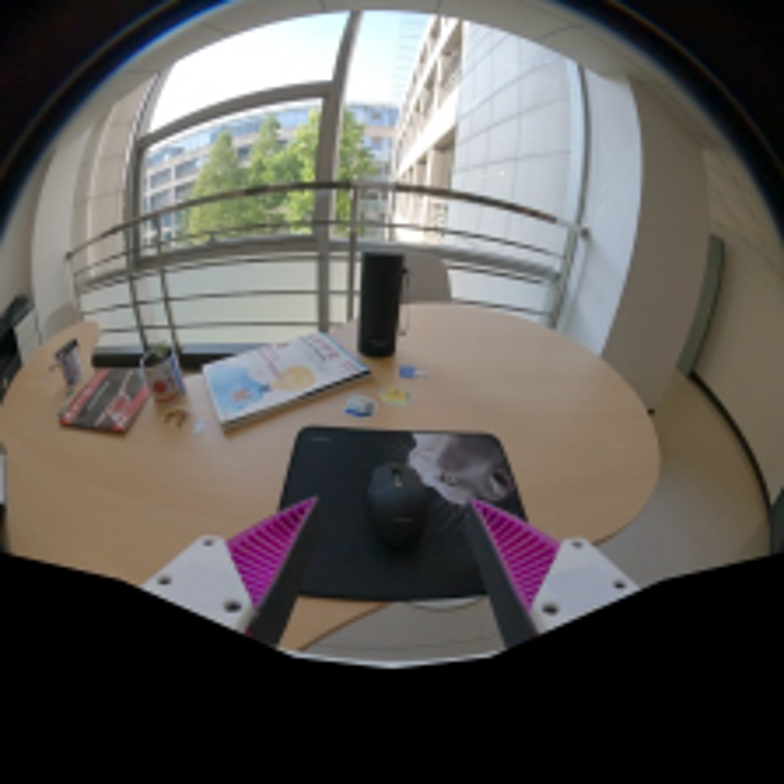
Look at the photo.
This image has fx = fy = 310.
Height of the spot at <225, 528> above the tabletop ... 0 mm
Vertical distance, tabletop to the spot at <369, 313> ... 90 mm
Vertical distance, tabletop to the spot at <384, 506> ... 40 mm
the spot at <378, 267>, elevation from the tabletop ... 182 mm
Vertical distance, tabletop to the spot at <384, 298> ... 125 mm
